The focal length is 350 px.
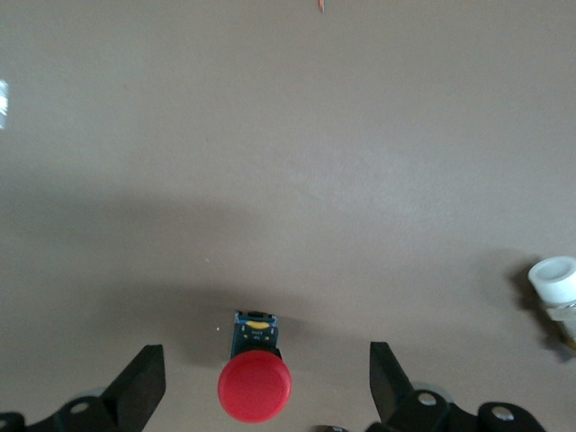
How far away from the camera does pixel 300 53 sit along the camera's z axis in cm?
24.3

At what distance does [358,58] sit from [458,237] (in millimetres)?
154

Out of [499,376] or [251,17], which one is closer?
[251,17]

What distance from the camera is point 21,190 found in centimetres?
22.5

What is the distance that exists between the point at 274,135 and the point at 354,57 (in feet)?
0.264

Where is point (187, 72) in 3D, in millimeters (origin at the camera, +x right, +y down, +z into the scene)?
(-70, -99, 234)

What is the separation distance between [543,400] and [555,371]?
0.088 feet

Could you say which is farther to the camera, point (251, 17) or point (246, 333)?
point (251, 17)

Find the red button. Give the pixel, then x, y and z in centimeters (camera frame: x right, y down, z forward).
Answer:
(255, 385), at (-1.8, 8.4, 17.6)

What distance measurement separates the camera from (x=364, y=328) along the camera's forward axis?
0.264m

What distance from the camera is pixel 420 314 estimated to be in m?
0.269

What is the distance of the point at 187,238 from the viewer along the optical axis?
9.52 inches

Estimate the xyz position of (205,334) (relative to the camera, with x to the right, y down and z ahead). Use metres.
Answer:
(-0.061, 0.082, 0.248)

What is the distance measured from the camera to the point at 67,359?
237 millimetres

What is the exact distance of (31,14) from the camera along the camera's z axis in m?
0.219

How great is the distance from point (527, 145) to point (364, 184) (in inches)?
5.40

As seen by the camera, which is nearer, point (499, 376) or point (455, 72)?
point (455, 72)

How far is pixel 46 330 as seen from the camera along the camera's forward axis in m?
0.234
